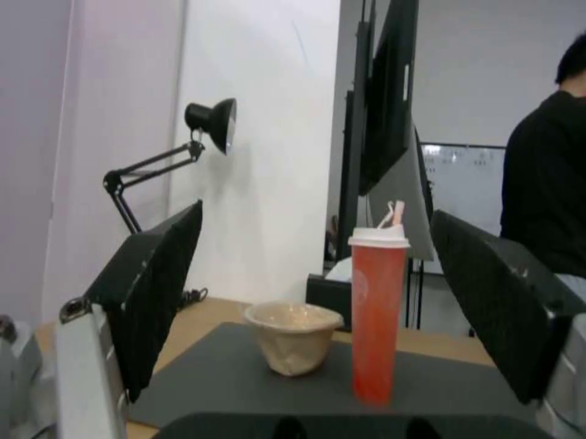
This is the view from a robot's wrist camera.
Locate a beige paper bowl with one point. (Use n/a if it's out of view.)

<294, 335>

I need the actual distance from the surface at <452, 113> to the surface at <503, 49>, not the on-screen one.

about 725 millimetres

